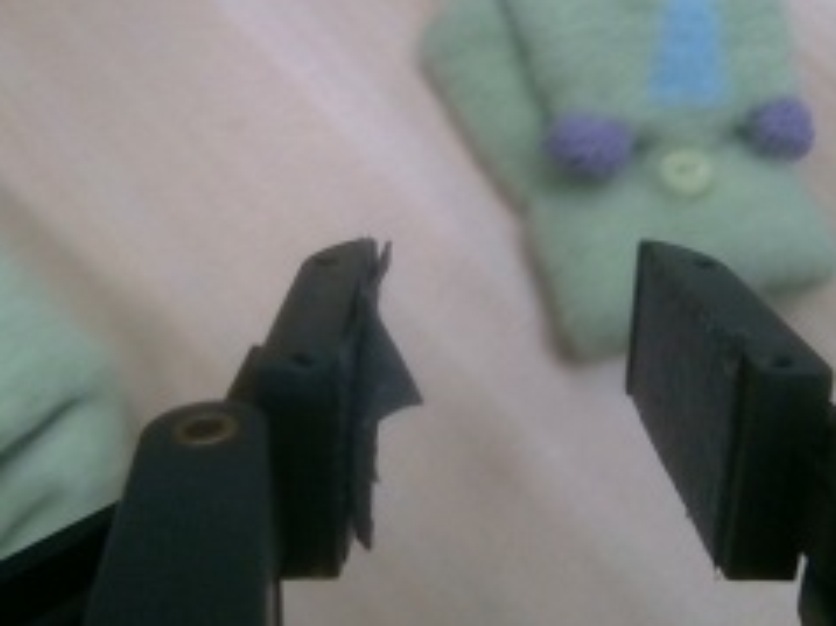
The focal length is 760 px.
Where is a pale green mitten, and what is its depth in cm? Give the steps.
Location: (610, 47)
Edges: (470, 141), (791, 70)
Size in the image = √((791 - 470)² + (141 - 70)²) = 329 px
True size ≈ 7.2 cm
Depth = focal length × true size / size in the image = 760 × 7.2 / 329 = 16.6 cm
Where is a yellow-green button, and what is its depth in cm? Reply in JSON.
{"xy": [687, 173], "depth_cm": 15.9}
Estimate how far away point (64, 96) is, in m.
0.17
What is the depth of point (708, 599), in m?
0.15
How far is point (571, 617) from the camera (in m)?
0.15
